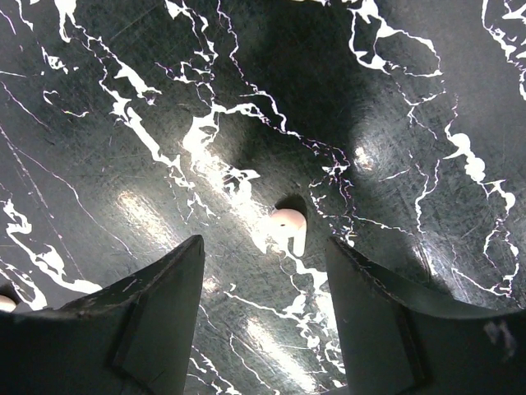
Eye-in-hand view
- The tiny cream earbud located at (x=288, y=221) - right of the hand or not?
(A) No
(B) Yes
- (B) Yes
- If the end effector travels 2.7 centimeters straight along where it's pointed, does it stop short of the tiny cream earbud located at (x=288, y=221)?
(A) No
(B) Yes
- (A) No
